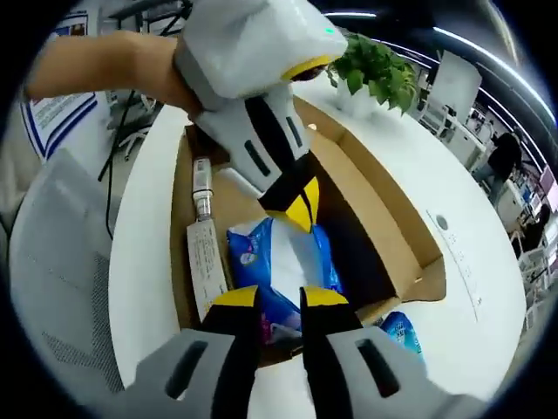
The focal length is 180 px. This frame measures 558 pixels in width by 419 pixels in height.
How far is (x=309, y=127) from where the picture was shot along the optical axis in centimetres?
30.4

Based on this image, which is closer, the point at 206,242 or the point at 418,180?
the point at 206,242

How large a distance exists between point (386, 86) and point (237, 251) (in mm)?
569

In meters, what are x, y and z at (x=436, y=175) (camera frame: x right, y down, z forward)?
(0.462, -0.092, 0.389)

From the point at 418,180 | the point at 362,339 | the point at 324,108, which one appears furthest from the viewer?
the point at 324,108

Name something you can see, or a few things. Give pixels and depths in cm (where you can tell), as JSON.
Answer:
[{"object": "blue-and-white soft plastic pack", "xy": [280, 261]}, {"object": "small tube", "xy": [202, 179], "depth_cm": 24.1}]

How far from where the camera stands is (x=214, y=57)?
0.055 metres

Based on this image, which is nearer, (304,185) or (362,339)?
(362,339)

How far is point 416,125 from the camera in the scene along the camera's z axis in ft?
2.165

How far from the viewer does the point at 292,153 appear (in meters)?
0.134

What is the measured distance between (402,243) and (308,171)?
189mm

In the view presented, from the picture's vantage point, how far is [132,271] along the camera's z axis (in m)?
0.172

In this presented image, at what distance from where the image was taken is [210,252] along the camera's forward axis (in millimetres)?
143

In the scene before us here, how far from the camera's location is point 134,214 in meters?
0.225

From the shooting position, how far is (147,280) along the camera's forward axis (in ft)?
0.559

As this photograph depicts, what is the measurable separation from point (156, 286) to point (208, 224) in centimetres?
11.4

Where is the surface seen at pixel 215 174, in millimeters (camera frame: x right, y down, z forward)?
(-105, -53, 288)

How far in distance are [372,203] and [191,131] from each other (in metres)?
0.294
